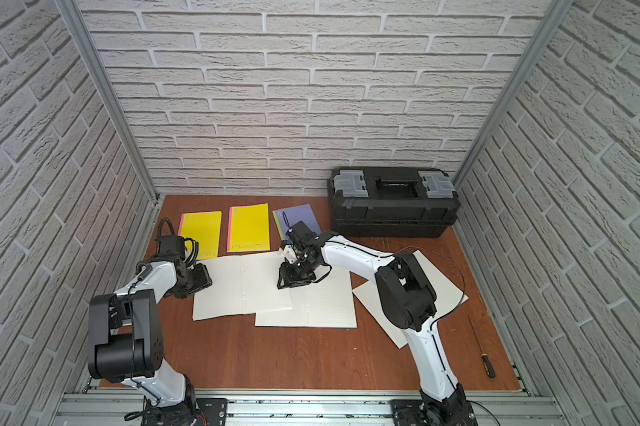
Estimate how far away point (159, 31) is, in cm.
81.2
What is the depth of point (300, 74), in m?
0.90
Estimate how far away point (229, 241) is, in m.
1.09
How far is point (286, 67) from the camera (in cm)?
88.4
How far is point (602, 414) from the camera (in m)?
0.67
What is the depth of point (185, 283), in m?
0.80
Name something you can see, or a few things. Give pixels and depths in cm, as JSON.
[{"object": "black screwdriver", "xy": [487, 363], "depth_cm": 83.1}, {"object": "black plastic toolbox", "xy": [364, 201], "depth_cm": 98.7}, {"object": "aluminium base rail", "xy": [251, 415], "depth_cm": 77.2}]
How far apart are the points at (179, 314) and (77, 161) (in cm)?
50.3
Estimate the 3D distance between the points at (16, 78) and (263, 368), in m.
0.86
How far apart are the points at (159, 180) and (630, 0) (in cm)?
134.4
